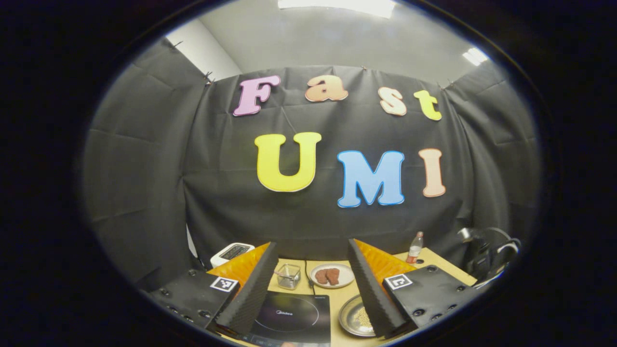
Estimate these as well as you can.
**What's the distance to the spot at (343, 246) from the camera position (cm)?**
~74.0 centimetres.

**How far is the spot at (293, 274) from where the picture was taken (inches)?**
~21.7 inches.

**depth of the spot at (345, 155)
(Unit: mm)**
~774 millimetres.

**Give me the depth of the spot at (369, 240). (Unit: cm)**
~72.8 centimetres.

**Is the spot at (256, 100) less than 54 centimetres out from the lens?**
No.

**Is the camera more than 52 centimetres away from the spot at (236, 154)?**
Yes.

